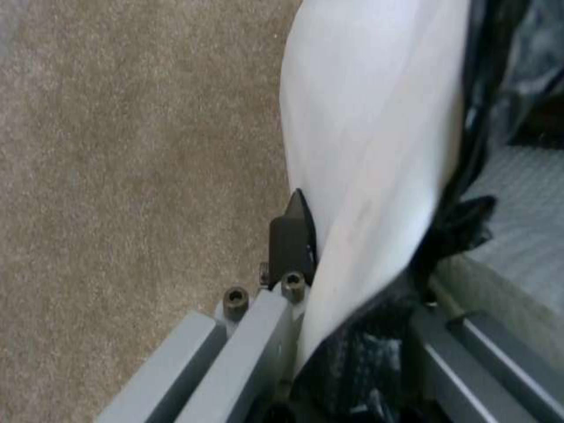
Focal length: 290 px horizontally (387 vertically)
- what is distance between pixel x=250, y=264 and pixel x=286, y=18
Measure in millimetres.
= 225
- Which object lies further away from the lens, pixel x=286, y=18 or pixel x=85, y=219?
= pixel x=286, y=18
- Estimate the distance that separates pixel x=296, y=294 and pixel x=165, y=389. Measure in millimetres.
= 47
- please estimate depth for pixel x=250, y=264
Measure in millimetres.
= 317
